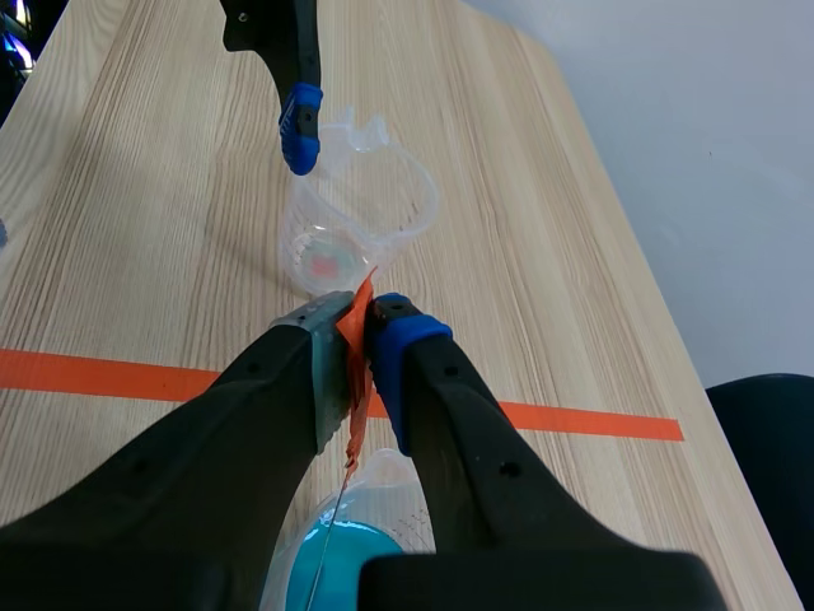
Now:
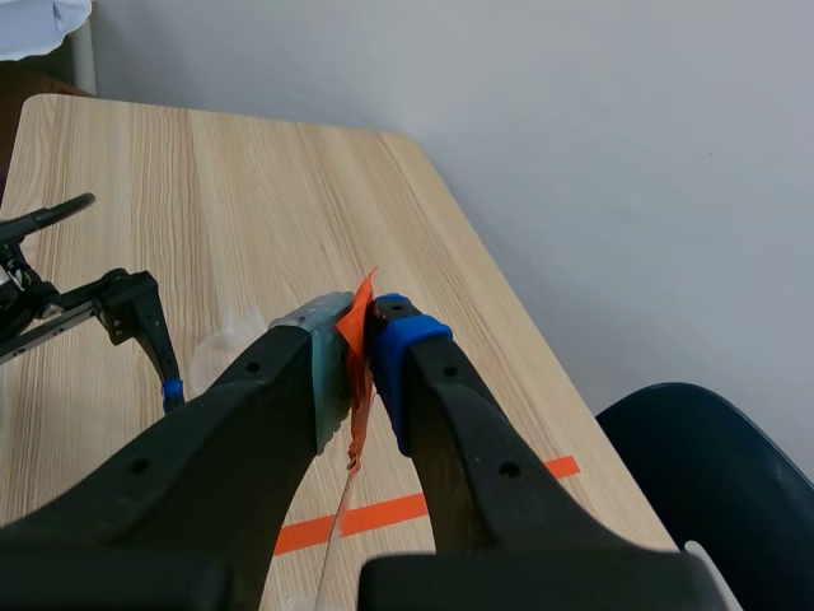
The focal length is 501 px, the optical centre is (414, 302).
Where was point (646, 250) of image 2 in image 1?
[768, 240]
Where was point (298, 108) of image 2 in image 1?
out of view
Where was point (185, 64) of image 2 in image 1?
out of view
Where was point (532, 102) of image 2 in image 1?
[703, 29]
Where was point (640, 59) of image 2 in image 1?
out of view
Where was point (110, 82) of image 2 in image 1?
out of view
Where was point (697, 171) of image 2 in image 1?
out of view
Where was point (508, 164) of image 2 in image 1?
[646, 101]
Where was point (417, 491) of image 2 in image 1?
[507, 399]
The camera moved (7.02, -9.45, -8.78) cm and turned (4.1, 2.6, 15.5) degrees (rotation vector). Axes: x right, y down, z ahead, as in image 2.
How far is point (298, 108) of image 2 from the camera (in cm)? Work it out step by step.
In image 1: out of view, so can't triangulate
Depth ≈ 94.3 cm
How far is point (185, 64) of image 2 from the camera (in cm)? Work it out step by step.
In image 1: out of view, so can't triangulate
Depth ≈ 93.9 cm
